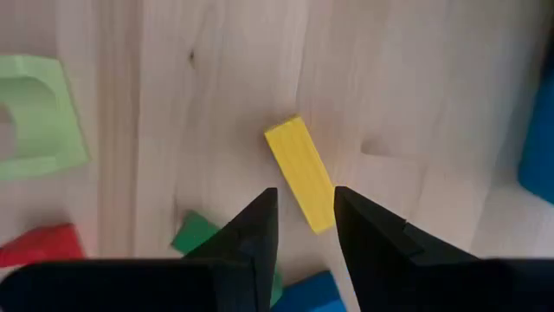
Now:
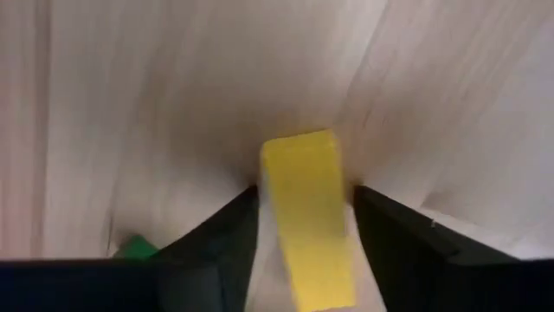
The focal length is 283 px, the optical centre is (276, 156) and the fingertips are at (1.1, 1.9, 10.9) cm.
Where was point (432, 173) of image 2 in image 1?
[360, 129]
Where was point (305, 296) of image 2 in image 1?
[312, 220]
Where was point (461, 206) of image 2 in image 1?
[386, 145]
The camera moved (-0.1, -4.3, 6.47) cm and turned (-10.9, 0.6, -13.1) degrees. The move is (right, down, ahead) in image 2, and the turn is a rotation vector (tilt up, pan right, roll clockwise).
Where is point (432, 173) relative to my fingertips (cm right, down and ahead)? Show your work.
Match in image 1: (360, 129)
Lens distortion: small
With the camera's turn undone = (360, 129) rotated by (10.9, -0.6, 13.1) degrees = (370, 94)
Parallax in y = 94 - 173 = -79 px
Pixels from centre = 94 - 156 = -62 px
Depth = (focal length * move down - pixels from centre * move ahead) / parallax = (283 * (-4.3) - (-62) * 6.47) / (-79) = (-1216.9 - (-401.14)) / (-79) = -815.76 / (-79) = 10.3 cm
Right of the camera = (x - centre x) * depth / focal length = (432 - 276) * 10.3 / 283 = 5.7 cm
Down from the camera = (y - centre y) * depth / focal length = (173 - 156) * 10.3 / 283 = 0.6 cm
Offset = (right, down, depth) - fingertips = (5.7, 0.6, 10.3) - (1.1, 1.9, 10.9) = (4.6, -1.3, -0.6) cm
Between the fingers? maybe
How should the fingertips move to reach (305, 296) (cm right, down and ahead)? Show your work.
Match in image 1: (312, 220)
Lens distortion: small
With the camera's turn undone = (312, 220) rotated by (10.9, -0.6, 13.1) degrees = (299, 171)
Parallax in y = 171 - 296 = -125 px
Pixels from centre = 171 - 156 = 15 px
Depth = (focal length * move down - pixels from centre * move ahead) / parallax = (283 * (-4.3) - 15 * 6.47) / (-125) = (-1216.9 - 97.05) / (-125) = -1313.95 / (-125) = 10.5 cm
Right of the camera = (x - centre x) * depth / focal length = (305 - 276) * 10.5 / 283 = 1.1 cm
Down from the camera = (y - centre y) * depth / focal length = (296 - 156) * 10.5 / 283 = 5.2 cm
Offset = (right, down, depth) - fingertips = (1.1, 5.2, 10.5) - (1.1, 1.9, 10.9) = (0.0, 3.3, -0.4) cm
Between the fingers? no
